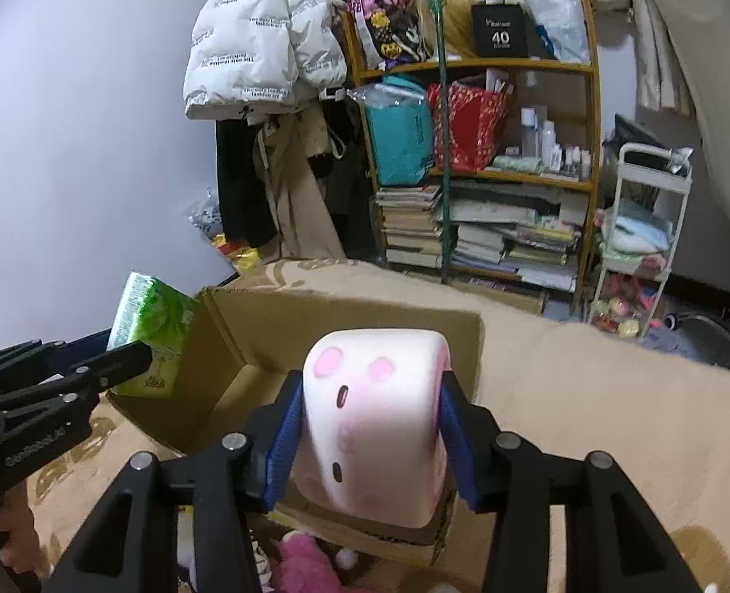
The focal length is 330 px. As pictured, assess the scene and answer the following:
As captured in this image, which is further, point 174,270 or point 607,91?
point 174,270

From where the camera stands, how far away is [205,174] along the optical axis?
1075 millimetres

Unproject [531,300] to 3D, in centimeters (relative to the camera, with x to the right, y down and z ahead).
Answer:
(52.1, 1.2, 92.4)

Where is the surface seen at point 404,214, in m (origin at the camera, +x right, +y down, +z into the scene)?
(0.125, -0.259, 0.998)

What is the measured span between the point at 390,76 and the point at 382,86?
42mm

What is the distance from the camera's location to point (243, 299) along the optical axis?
26.7cm

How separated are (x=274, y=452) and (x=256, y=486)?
0.01 metres

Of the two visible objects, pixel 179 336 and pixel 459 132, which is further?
pixel 459 132

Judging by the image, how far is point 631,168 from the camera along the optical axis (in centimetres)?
47.1

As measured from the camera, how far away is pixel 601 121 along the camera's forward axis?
55.2cm

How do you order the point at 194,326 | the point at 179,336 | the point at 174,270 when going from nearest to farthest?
the point at 179,336, the point at 194,326, the point at 174,270

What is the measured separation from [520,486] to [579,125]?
1.11m

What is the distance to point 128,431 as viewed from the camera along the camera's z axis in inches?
11.34

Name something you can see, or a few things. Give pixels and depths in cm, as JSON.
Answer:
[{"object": "pink roll cushion", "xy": [373, 420], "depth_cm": 9.3}, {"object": "blanket", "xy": [610, 394], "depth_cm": 23.6}]

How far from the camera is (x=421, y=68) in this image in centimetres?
72.3

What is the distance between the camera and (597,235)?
679 mm

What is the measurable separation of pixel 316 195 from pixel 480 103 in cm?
59.5

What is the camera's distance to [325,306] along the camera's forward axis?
238 mm
